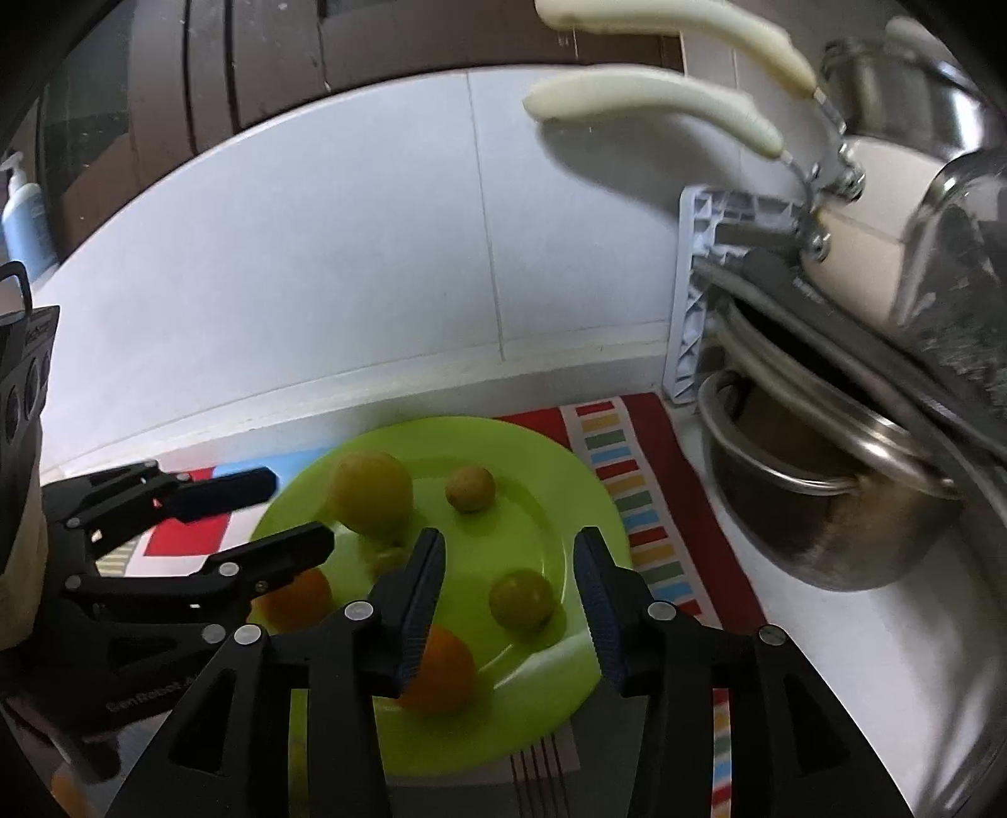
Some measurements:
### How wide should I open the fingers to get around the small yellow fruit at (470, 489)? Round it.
Around 0.03 metres, I'd say.

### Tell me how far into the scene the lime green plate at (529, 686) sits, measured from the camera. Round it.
Maybe 0.14 metres.

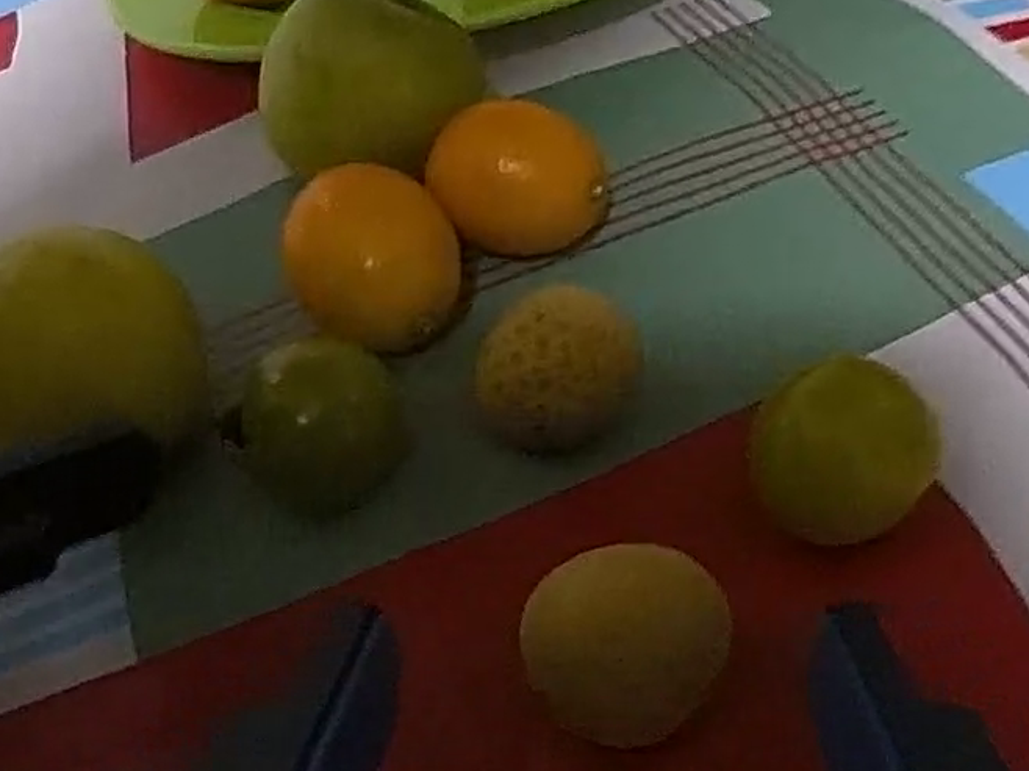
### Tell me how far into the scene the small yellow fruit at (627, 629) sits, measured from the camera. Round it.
Maybe 0.12 metres.

